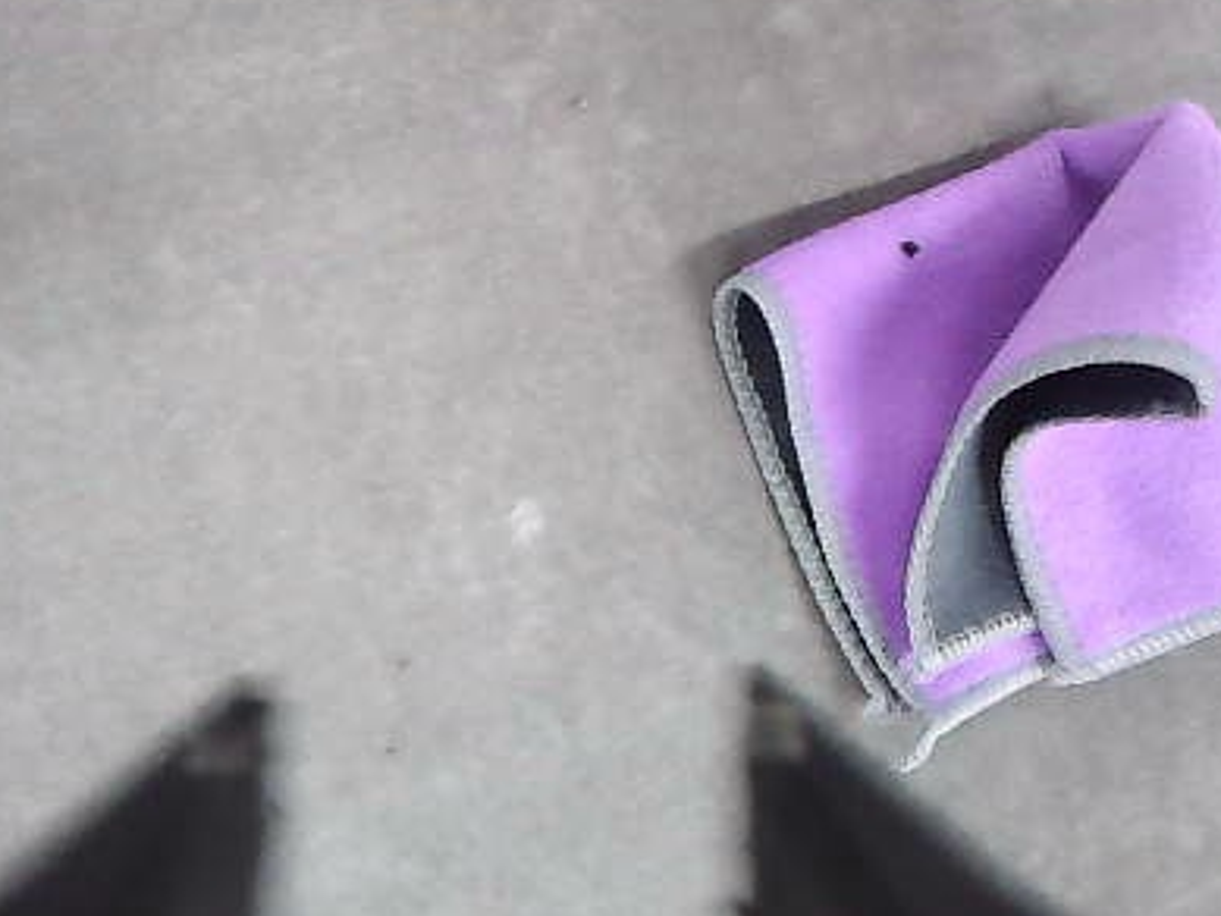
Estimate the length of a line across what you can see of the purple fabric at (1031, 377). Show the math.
Real size ≈ 12.6 cm
Edge pixels: (958, 176), (1134, 660)
Size in pixels = √((1134 − 958)² + (660 − 176)²) = 515 px
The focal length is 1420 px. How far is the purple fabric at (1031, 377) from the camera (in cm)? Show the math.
Distance from the camera = focal length × real size ÷ size in pixels = 1420 × 12.6 ÷ 515 = 34.7 cm
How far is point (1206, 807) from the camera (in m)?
0.371
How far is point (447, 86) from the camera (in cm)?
34.5
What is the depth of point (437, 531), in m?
0.335
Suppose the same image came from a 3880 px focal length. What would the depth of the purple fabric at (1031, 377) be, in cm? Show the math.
Distance from the camera = focal length × real size ÷ size in pixels = 3880 × 12.6 ÷ 515 = 94.9 cm
